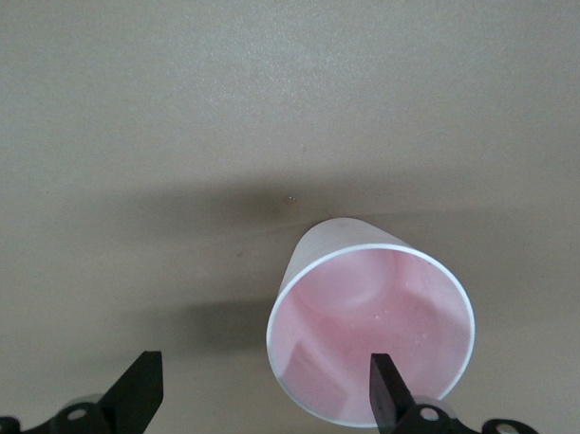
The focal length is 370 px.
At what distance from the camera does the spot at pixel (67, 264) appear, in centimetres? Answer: 21.0
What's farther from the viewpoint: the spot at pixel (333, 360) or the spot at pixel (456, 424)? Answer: spot at pixel (333, 360)
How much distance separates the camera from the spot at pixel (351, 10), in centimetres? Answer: 18.2
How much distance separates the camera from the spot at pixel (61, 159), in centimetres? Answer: 19.6
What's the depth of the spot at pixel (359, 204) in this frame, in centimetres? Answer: 20.5
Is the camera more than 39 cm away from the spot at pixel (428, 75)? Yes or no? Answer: no
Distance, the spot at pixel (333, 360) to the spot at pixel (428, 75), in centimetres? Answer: 15.2
